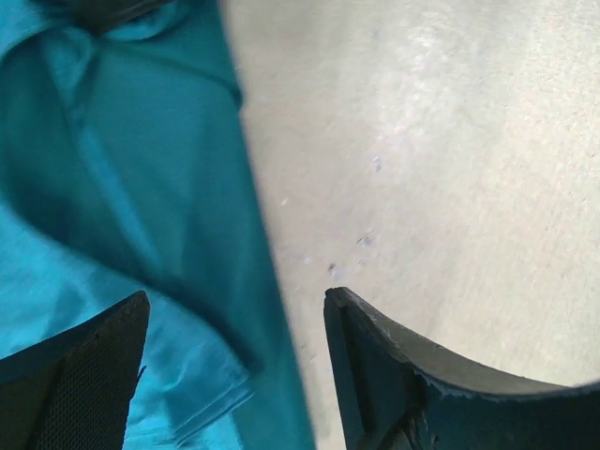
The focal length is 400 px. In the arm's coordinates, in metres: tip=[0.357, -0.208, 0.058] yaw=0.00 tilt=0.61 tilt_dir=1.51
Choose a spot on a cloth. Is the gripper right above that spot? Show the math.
Cloth: pixel (57, 191)
Spot straight below the gripper: (242, 263)
Error right in the picture ≈ -0.079 m
Error up in the picture ≈ 0.034 m
Picture right, in the arm's axes = (cos(yaw), sin(yaw)) = (cos(0.00), sin(0.00)) = (1.000, 0.000)
Picture up, in the arm's axes = (-sin(yaw), cos(yaw)) = (0.000, 1.000)
Move = error right * picture right + error up * picture up = -0.079 * (1.000, 0.000) + 0.034 * (0.000, 1.000) = (-0.079, 0.034) m
Goal = tip + move = (0.357, -0.208) + (-0.079, 0.034) = (0.278, -0.174) m
Distance to move = sqrt((-0.079)^2 + 0.034^2) = 0.086 m
Lined up (within 0.02 m)? 0.086 >= 0.02, so no
